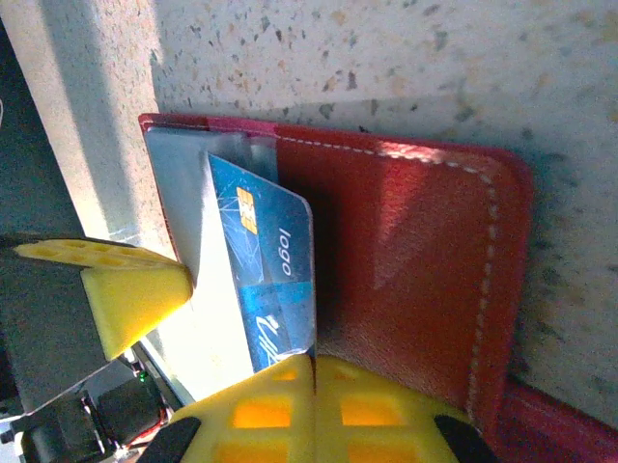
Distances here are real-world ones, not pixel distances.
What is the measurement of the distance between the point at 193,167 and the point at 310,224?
5.8cm

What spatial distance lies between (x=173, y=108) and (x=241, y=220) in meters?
0.072

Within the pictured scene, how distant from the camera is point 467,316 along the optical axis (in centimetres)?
6.4

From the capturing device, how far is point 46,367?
133mm

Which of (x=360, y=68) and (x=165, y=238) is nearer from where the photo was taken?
(x=360, y=68)

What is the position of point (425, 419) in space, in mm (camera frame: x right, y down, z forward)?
(19, 30, 62)

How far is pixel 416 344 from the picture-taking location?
0.075 metres

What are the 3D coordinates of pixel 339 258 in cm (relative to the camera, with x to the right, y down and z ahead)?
(0.7, 0.5, 8.5)

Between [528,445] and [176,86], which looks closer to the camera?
[528,445]

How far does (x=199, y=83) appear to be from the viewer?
4.80 inches

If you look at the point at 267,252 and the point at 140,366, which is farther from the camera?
the point at 140,366

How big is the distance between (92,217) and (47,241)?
34.3 cm

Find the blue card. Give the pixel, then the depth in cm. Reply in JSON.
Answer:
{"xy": [262, 253], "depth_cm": 9.8}

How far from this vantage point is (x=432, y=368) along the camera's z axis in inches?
2.90

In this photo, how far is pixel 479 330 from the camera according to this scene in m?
0.063

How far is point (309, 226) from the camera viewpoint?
7.7cm

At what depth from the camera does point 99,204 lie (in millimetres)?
375

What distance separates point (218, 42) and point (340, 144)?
0.186 ft
